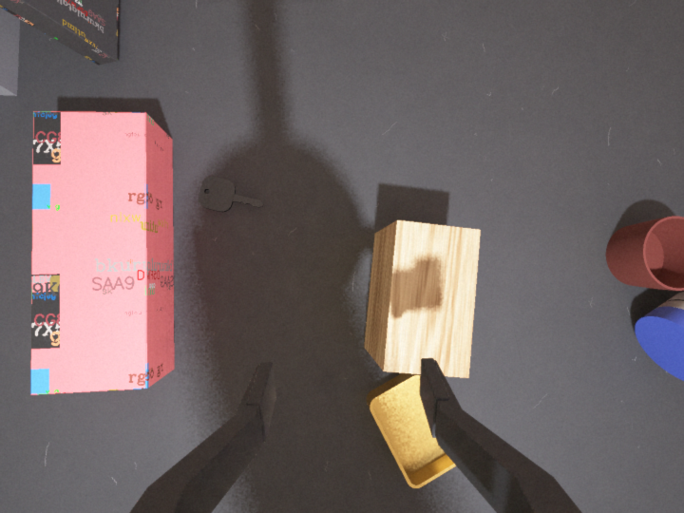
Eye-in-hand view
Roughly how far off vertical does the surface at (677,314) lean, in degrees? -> 20
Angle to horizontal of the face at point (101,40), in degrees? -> 68
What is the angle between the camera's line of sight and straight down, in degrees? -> 6
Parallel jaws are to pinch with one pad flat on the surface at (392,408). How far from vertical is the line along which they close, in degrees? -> 0
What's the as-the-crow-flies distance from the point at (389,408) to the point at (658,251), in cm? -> 26.3
